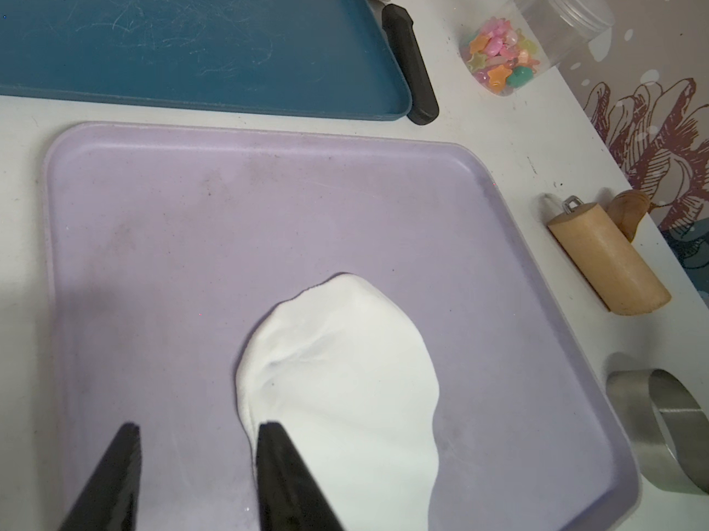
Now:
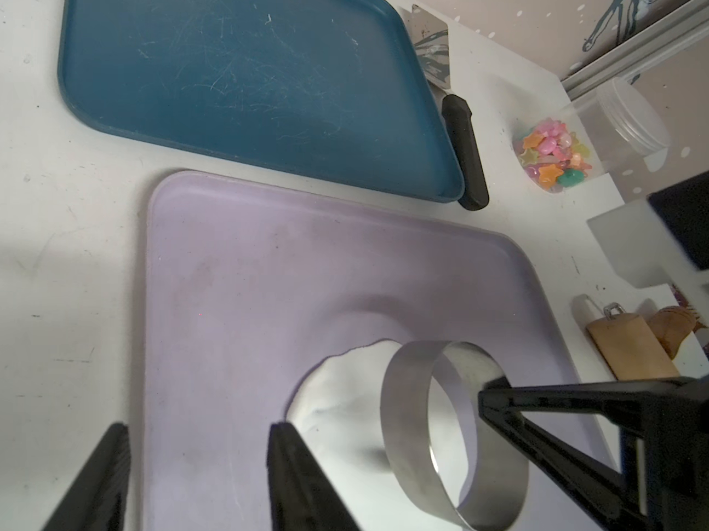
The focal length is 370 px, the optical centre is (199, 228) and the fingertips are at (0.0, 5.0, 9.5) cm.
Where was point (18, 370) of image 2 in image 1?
out of view
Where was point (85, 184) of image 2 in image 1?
out of view
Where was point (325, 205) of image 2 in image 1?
[260, 140]
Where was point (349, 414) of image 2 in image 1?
[307, 360]
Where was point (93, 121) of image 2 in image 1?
out of view
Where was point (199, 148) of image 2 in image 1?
[104, 95]
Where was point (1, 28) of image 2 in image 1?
out of view
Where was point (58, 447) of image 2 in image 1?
out of view
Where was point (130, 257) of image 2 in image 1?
[29, 232]
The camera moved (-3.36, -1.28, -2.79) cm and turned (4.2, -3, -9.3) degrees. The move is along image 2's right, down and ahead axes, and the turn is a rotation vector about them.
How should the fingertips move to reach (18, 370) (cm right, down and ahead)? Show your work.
Match in image 1: out of view, so can't triangulate
Depth by eye: about 17.1 cm
Right of the camera: about -8.4 cm
Down from the camera: about 6.2 cm
Offset = (right, down, depth) - fingertips = (-8.4, 6.2, 17.1) - (0.0, 5.0, 9.5) = (-8.4, 1.2, 7.6) cm
Between the fingers? no
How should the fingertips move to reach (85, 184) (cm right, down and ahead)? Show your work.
Match in image 1: out of view, so can't triangulate
Depth by eye: about 22.0 cm
Right of the camera: about -6.8 cm
Down from the camera: about -2.4 cm
Offset = (right, down, depth) - fingertips = (-6.8, -2.4, 22.0) - (0.0, 5.0, 9.5) = (-6.8, -7.4, 12.5) cm
Between the fingers? no
